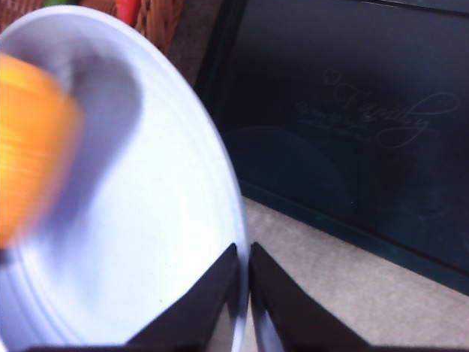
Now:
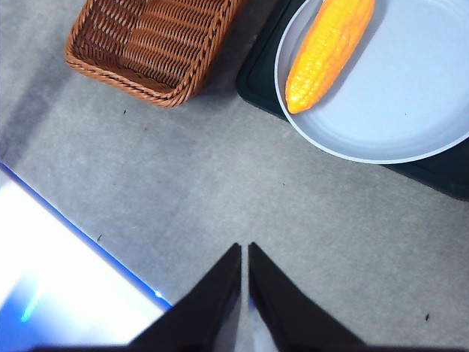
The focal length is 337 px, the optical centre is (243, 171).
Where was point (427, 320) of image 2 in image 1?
out of view
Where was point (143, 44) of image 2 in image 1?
hidden
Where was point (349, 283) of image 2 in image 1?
out of view
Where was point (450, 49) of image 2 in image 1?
out of view
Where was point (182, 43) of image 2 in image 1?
hidden
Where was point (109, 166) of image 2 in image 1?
hidden
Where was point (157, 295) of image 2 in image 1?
out of view
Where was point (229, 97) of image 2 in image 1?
hidden
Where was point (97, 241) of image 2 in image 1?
out of view
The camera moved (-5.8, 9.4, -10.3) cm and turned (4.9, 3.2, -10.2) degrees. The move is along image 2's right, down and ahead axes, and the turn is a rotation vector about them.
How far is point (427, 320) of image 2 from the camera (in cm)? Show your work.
Match in image 1: out of view, so can't triangulate
Estimated depth ≈ 27.2 cm
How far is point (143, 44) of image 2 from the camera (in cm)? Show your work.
Match in image 1: hidden, so can't triangulate
Estimated depth ≈ 42.7 cm
